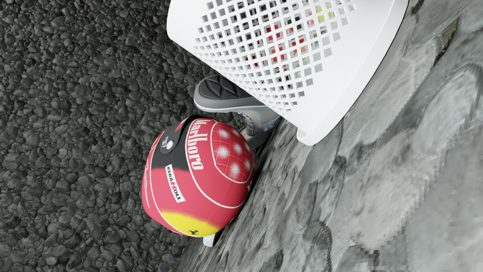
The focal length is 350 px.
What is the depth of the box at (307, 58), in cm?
74.0
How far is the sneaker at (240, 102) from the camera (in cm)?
75.9
